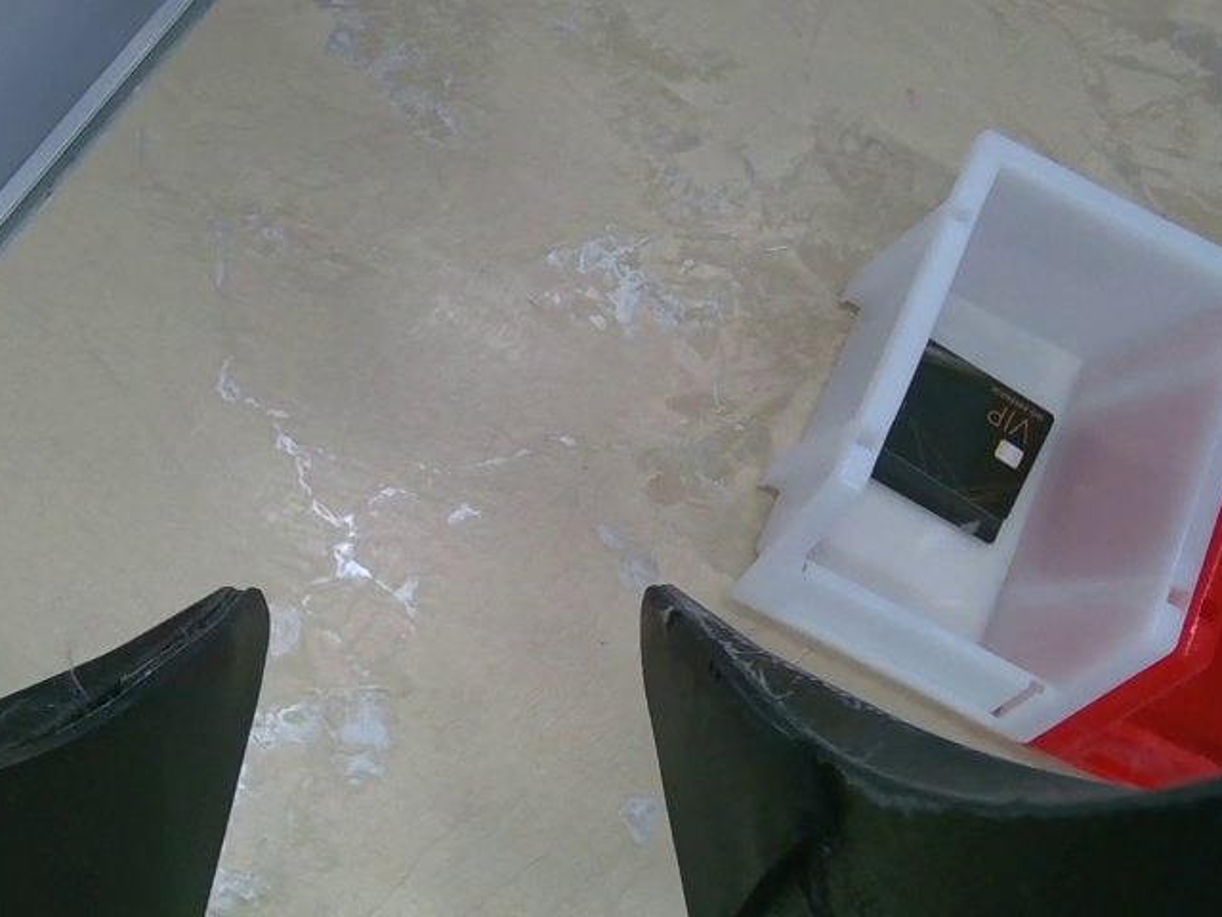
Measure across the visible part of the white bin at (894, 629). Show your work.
Actual size ≈ 18.7 cm
Opposite edges: (903, 683), (1142, 209)
Apparent size = sqrt((1142 - 903)^2 + (683 - 209)^2) = 531 px
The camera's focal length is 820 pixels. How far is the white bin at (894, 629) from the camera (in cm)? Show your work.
Distance from the camera = focal length * actual size / apparent size = 820 * 18.7 / 531 = 28.9 cm
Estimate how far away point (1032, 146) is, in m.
0.37
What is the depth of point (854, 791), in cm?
6.4
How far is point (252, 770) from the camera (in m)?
0.30
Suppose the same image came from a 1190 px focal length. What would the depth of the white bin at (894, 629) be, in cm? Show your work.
Distance from the camera = focal length * actual size / apparent size = 1190 * 18.7 / 531 = 41.9 cm
